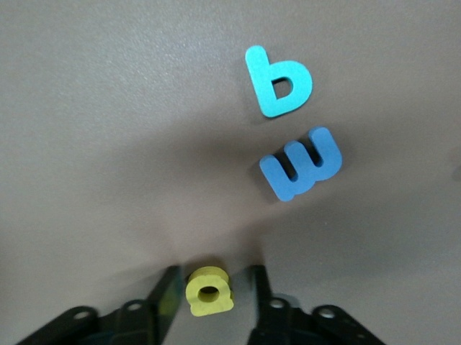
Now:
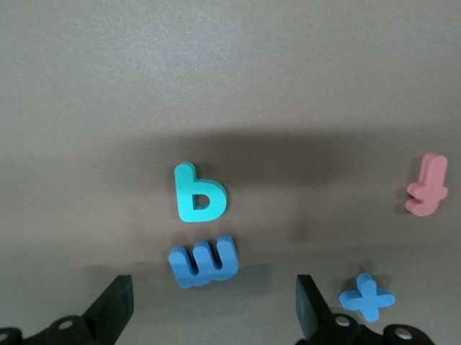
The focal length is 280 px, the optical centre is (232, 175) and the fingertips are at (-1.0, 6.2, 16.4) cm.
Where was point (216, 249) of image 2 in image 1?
[310, 144]
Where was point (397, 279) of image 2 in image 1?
out of view
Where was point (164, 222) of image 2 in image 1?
[243, 130]
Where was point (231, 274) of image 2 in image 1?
[335, 168]
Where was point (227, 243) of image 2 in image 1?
[323, 131]
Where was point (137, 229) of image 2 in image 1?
[214, 145]
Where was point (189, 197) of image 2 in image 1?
[268, 85]
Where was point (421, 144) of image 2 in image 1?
out of view
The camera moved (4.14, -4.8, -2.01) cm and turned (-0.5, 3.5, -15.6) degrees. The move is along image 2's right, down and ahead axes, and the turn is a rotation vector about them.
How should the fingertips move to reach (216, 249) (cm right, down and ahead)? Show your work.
In image 1: (310, 144)
Lens distortion: small
Without the rotation = (310, 144) rotated by (0.5, -3.5, 15.6) degrees = (298, 162)
Parallax in y = 162 - 249 = -87 px
Pixels from centre = 162 - 175 = -13 px
Depth = (focal length * move down - pixels from centre * move ahead) / parallax = (280 * (-4.8) - (-13) * (-2.01)) / (-87) = (-1344 - 26.13) / (-87) = -1370.13 / (-87) = 15.7 cm
Right of the camera = (x - centre x) * depth / focal length = (216 - 232) * 15.7 / 280 = -0.9 cm
Down from the camera = (y - centre y) * depth / focal length = (249 - 175) * 15.7 / 280 = 4.1 cm
From the fingertips = (right, down, depth) - fingertips = (-0.9, 4.1, 15.7) - (-1.0, 6.2, 16.4) = (0.1, -2.1, -0.7) cm
Between the fingers? no
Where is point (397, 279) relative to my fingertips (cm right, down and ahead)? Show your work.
In image 1: out of view, so can't triangulate
Estimated depth ≈ 16.7 cm
Right of the camera ≈ 10.0 cm
Down from the camera ≈ 6.3 cm
From the fingertips = (right, down, depth) - fingertips = (10.0, 6.3, 16.7) - (-1.0, 6.2, 16.4) = (11.0, 0.1, 0.3) cm
Between the fingers? no
